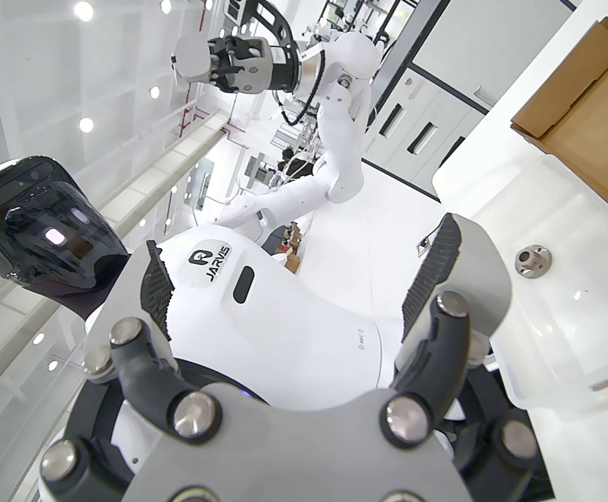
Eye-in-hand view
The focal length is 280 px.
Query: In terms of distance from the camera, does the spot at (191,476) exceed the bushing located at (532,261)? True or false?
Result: false
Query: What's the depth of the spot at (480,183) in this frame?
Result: 651 mm
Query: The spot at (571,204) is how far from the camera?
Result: 411 mm
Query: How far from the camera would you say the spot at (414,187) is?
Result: 1118 mm
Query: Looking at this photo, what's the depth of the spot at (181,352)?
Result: 358 mm
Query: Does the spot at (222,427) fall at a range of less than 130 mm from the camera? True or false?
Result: true
